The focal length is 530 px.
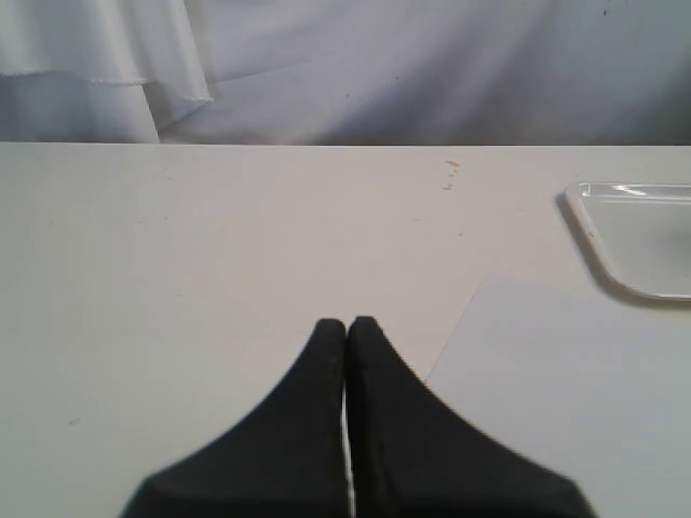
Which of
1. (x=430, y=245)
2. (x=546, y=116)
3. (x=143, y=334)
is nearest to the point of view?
(x=143, y=334)

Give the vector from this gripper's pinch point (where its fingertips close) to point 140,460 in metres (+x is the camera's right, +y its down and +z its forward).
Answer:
(-0.117, 0.097, 0.187)

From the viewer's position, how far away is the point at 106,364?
37.0cm

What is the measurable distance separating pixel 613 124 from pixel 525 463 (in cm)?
85.2

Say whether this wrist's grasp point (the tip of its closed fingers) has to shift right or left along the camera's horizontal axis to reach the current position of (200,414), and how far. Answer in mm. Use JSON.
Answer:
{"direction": "left", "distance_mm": 90}

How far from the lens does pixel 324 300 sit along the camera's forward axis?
422 millimetres

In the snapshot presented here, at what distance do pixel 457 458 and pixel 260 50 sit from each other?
779 millimetres

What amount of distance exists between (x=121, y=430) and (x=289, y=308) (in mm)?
143

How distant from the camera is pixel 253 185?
1.957 ft

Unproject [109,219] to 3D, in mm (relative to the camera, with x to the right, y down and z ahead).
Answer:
(-235, -16, 538)

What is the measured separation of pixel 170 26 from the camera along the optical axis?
73.2 centimetres

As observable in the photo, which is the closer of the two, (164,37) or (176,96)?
(164,37)

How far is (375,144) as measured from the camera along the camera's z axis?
0.824m

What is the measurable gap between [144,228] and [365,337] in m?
0.463

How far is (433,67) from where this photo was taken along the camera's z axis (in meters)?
0.766

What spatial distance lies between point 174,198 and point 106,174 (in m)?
0.114

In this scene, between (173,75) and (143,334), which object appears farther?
(173,75)

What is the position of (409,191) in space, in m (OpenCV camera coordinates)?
(0.072, -0.048, 0.578)

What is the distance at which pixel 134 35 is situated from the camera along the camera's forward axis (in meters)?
0.743

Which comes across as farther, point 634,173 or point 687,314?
point 634,173

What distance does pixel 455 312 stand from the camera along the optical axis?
0.408m

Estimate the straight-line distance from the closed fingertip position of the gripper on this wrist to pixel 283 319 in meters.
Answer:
0.290

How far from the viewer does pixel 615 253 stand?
47.2cm

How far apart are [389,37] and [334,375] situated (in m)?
0.725

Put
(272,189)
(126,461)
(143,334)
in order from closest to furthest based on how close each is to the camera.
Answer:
1. (126,461)
2. (143,334)
3. (272,189)

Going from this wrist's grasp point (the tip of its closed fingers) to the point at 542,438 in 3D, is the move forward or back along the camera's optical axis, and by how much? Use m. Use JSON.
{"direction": "forward", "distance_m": 0.193}

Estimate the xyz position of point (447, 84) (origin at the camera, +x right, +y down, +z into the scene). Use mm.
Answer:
(152, -220, 779)
